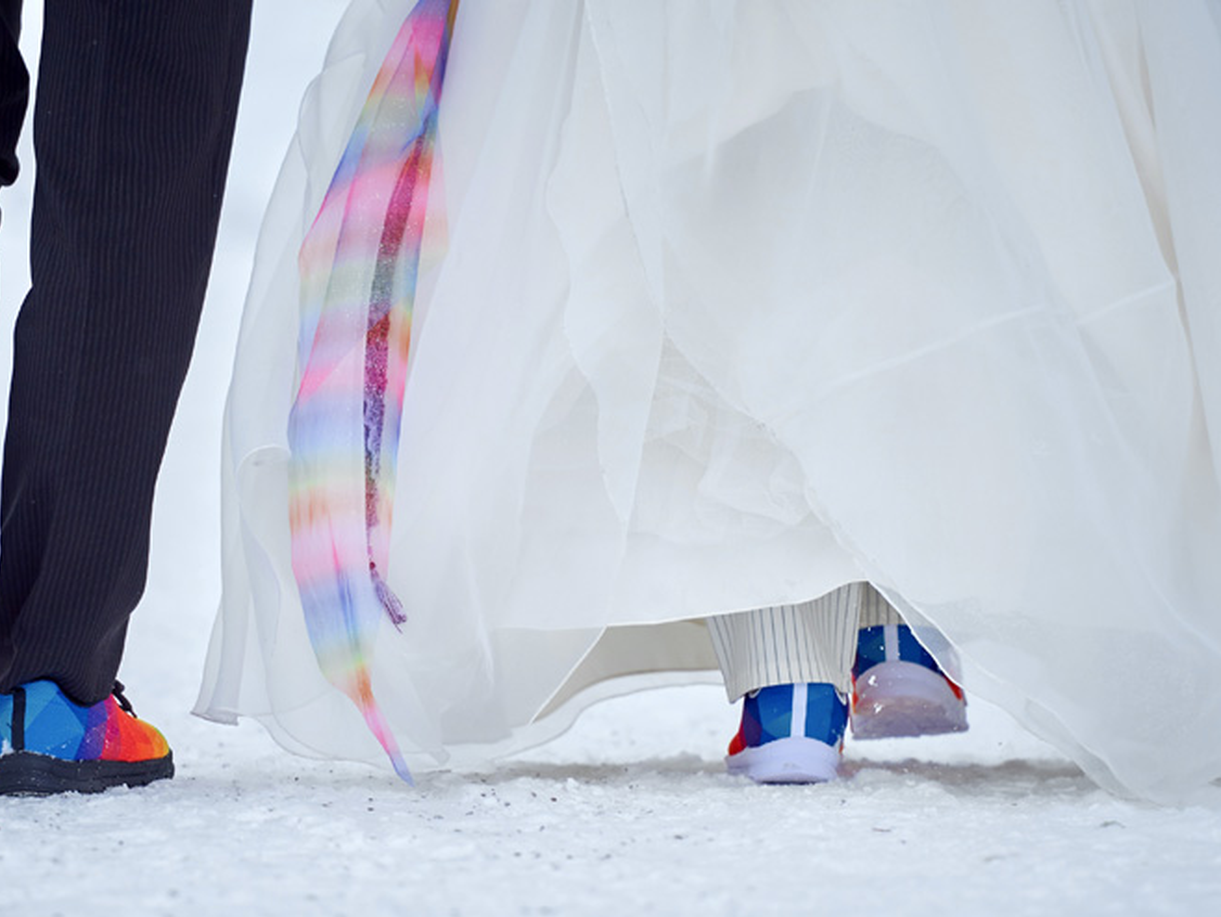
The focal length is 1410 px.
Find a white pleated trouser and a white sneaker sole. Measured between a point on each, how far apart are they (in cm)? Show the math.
White pleated trouser: at (798, 641), depth: about 113.9 cm
White sneaker sole: at (904, 704), depth: about 118.7 cm
Difference across the image: about 11.6 cm
Depth difference = 118.7 - 113.9 = 4.8 cm
Distance = sqrt(difference across the image^2 + depth difference^2) = sqrt(11.6^2 + 4.8^2) = 12.6 cm
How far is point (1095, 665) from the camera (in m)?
0.97
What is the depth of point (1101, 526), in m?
0.97
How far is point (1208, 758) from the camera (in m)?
0.95
